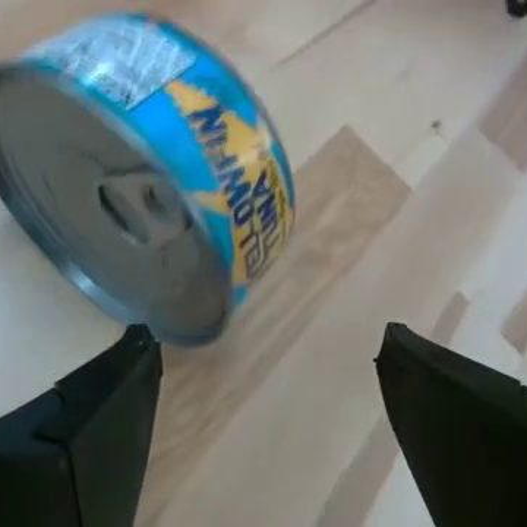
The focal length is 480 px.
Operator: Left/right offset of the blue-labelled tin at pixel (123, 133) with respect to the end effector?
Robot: Left: 28 millimetres.
